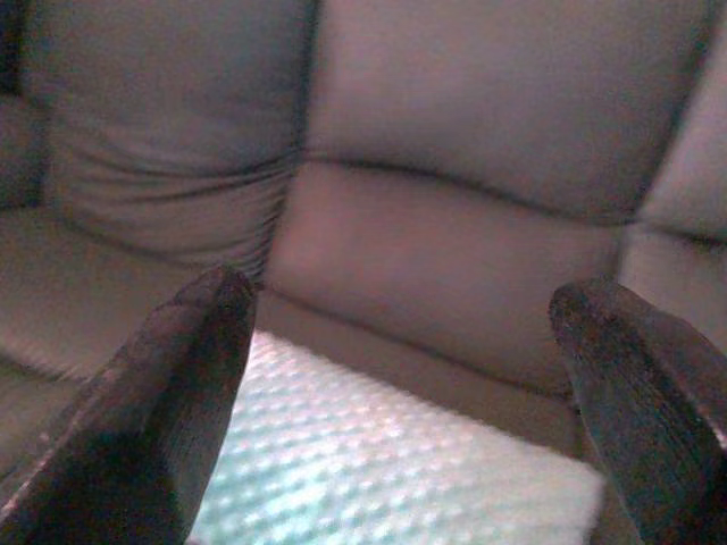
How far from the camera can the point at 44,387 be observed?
55.0 cm

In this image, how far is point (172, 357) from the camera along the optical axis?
0.213ft

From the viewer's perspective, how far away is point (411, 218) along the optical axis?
2.240ft

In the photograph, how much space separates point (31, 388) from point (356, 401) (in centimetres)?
40.5

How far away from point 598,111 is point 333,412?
1.572ft

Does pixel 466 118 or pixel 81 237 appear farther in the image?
pixel 81 237

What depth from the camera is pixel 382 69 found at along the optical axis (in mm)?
646

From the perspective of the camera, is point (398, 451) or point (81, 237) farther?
point (81, 237)

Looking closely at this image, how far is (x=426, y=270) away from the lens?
0.664 metres

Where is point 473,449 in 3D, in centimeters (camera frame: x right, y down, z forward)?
(9.2, 15.4, 38.6)

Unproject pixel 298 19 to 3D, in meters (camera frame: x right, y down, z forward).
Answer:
(-0.100, -0.371, 0.687)

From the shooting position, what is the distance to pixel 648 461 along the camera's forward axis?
0.068m

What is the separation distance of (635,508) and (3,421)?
612 mm

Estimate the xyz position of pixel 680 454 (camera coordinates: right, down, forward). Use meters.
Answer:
(0.042, 0.025, 0.061)

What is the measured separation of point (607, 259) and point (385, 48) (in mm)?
421

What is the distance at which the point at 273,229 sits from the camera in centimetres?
79.6

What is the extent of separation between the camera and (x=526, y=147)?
606 mm

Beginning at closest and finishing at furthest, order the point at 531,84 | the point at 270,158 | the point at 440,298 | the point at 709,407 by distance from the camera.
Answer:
the point at 709,407
the point at 531,84
the point at 440,298
the point at 270,158

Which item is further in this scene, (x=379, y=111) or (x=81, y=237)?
(x=81, y=237)

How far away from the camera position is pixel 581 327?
0.291 feet

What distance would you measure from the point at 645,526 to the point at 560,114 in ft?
1.958

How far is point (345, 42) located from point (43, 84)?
27.11 inches

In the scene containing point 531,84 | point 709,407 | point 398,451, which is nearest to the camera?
point 709,407
